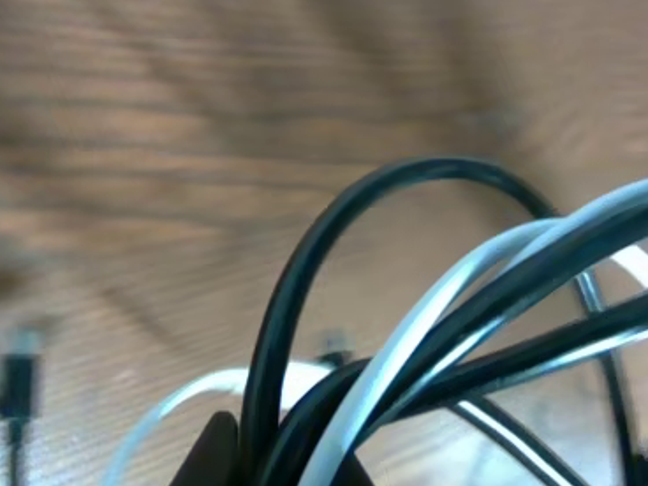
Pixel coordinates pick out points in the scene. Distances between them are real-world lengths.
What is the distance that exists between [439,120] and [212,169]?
18.6cm

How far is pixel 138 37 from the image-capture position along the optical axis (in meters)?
0.246

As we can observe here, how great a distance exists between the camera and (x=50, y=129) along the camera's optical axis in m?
0.220

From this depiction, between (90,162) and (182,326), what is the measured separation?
8.4 cm

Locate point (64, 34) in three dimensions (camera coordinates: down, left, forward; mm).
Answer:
(-85, 106, 224)

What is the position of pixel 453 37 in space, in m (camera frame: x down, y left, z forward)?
(-0.143, -0.089, 0.407)

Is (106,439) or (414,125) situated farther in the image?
(414,125)

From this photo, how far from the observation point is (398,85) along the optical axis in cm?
36.6

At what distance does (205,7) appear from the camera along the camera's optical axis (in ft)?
0.886

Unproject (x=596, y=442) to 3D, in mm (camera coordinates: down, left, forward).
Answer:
(186, -251, 551)

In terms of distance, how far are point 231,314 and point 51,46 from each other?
142mm

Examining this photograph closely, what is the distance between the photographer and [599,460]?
0.556 m

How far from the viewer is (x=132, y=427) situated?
242 millimetres

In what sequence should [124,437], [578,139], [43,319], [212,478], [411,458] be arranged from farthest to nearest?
[578,139] > [411,458] > [124,437] > [43,319] > [212,478]

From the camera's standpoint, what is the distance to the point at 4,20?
0.209m

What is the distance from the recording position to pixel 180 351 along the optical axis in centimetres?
25.8

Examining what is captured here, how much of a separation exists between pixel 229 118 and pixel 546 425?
0.376m

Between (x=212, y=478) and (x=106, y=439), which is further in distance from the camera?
(x=106, y=439)

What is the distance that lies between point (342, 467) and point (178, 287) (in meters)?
0.198

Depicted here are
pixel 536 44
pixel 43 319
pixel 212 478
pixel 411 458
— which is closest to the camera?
pixel 212 478

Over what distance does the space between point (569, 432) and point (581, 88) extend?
0.307 metres

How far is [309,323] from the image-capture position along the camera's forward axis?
312 millimetres

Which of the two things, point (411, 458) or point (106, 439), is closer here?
point (106, 439)
